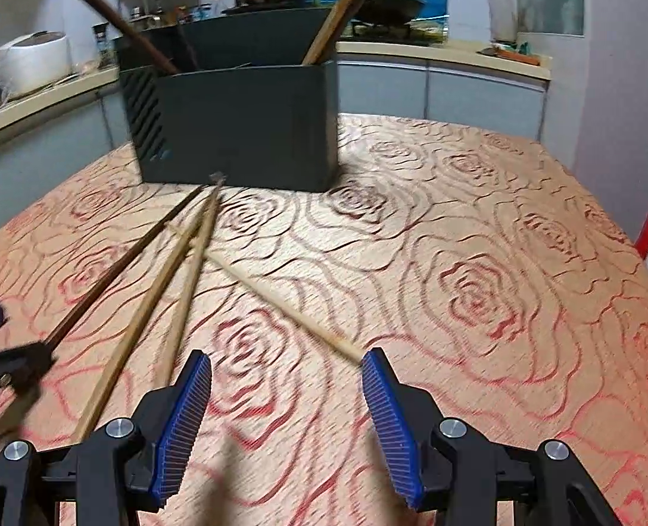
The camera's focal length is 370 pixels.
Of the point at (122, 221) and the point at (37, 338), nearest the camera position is the point at (37, 338).
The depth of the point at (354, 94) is 1.06 metres.
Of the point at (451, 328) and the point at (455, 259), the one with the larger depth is the point at (455, 259).
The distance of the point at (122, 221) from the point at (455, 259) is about 0.27 metres.
